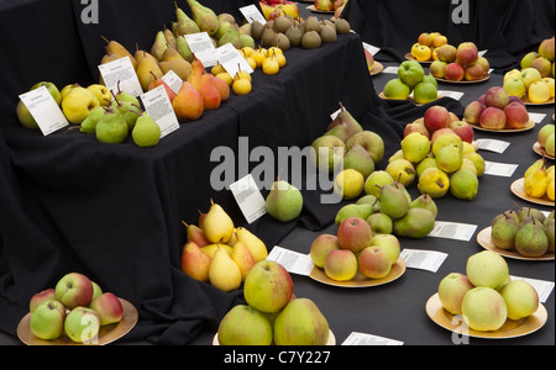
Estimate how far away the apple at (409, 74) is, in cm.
419.9
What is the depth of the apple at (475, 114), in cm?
381.1
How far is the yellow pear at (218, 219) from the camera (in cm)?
257.8
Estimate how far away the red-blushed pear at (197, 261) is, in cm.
247.5
